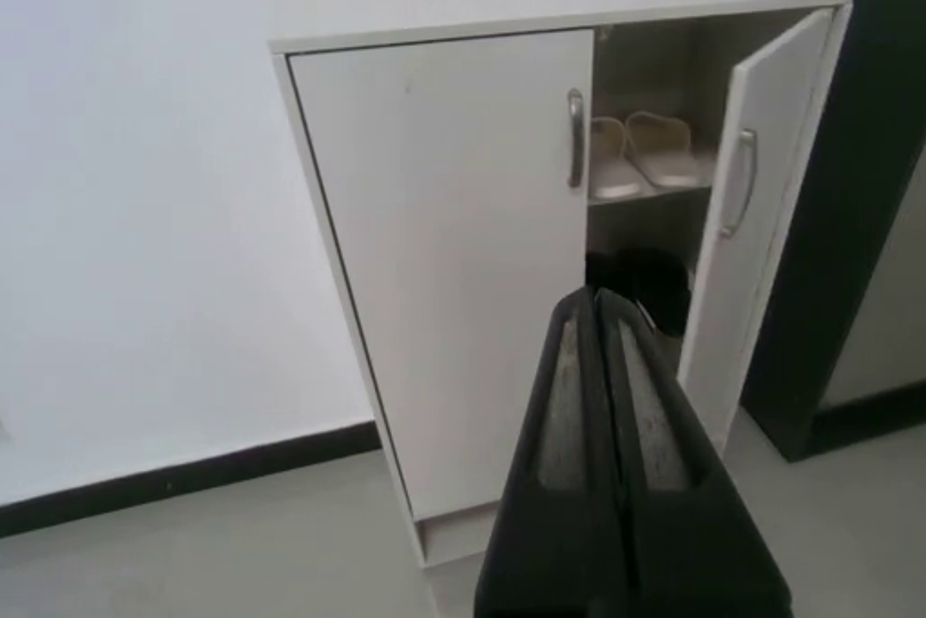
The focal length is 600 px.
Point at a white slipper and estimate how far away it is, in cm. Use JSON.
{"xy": [660, 153], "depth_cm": 66.9}
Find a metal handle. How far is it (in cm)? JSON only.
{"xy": [575, 93], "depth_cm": 47.1}
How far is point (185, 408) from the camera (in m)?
0.85
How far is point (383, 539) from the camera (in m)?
0.89
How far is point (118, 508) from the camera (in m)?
0.92
